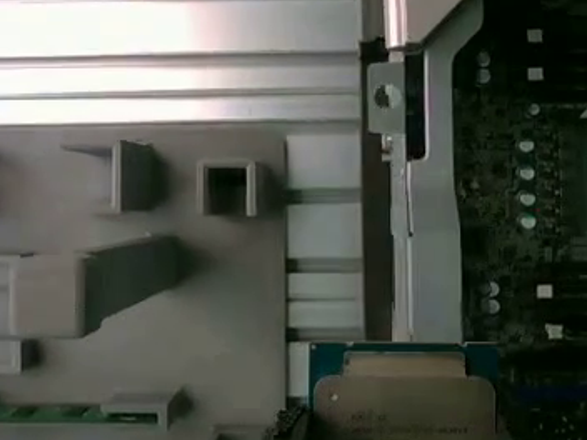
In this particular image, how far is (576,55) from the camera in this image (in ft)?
1.125

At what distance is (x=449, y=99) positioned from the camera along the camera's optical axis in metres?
0.222

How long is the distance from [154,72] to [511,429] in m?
0.311

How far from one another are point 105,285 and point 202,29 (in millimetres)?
176

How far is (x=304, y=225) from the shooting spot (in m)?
0.385

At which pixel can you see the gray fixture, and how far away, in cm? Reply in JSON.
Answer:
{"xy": [235, 302], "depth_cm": 38.6}

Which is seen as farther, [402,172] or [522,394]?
[522,394]

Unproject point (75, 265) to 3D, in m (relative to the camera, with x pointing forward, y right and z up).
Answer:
(0.249, -0.078, -0.016)

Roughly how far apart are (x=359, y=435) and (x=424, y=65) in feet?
0.419

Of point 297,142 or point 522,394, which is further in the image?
point 297,142

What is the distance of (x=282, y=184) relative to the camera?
38.2cm

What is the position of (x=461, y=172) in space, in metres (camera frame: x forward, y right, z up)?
(0.354, 0.092, 0.026)

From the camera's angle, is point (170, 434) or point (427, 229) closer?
point (427, 229)

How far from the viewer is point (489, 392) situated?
15.1 centimetres

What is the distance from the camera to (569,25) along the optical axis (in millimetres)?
343

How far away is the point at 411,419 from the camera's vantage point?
0.153m

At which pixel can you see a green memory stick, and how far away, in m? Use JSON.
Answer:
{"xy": [42, 409], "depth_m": 0.393}

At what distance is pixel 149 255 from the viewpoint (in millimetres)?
348

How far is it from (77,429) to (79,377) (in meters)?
0.029
